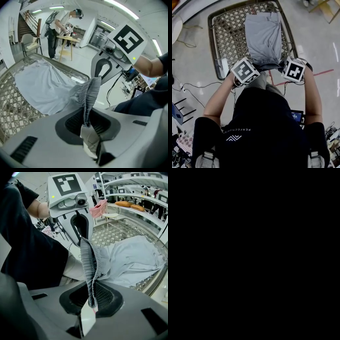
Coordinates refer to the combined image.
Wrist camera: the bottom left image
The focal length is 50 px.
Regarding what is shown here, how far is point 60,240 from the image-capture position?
6.529 feet

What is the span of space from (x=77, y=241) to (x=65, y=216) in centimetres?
7.1

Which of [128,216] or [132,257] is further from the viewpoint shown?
[128,216]

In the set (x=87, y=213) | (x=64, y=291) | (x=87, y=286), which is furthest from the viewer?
(x=87, y=213)

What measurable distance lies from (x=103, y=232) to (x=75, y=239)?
33.3 cm

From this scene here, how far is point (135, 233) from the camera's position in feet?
0.82

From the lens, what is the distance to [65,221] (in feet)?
0.35

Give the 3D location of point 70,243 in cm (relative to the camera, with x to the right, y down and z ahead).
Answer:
(-43.6, -38.5, 159.7)

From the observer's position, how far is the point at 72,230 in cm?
12.0

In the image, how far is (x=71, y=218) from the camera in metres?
0.11

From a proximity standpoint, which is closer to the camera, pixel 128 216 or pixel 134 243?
pixel 134 243

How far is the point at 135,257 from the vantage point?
6.20 inches

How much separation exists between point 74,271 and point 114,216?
1.45 metres

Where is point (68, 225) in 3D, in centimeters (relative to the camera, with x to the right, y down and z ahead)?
(-3.9, -7.5, 11.3)

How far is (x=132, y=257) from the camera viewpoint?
0.17m

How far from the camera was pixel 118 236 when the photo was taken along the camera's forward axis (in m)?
0.29

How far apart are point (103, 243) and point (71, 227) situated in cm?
25.0

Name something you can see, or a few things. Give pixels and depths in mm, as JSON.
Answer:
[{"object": "waistband", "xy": [87, 267], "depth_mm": 101}]
